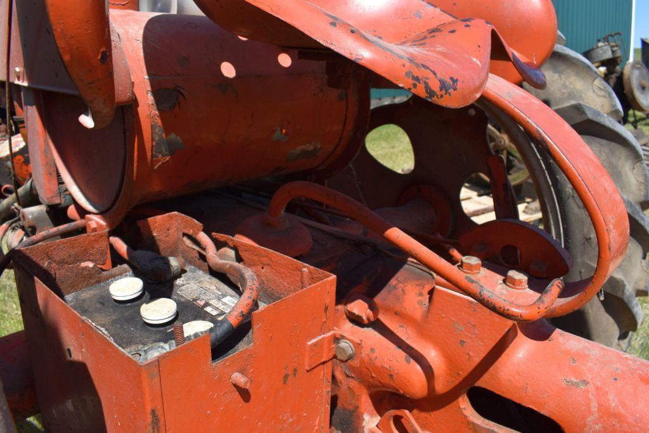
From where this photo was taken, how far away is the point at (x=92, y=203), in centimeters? ~117.3 centimeters
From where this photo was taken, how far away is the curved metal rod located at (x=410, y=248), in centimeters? ~98.3 centimeters
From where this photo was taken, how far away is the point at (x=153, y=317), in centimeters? ~99.2 centimeters
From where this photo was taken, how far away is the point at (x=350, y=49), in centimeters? ~81.9 centimeters
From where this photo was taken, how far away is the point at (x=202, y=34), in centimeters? ~110.7 centimeters
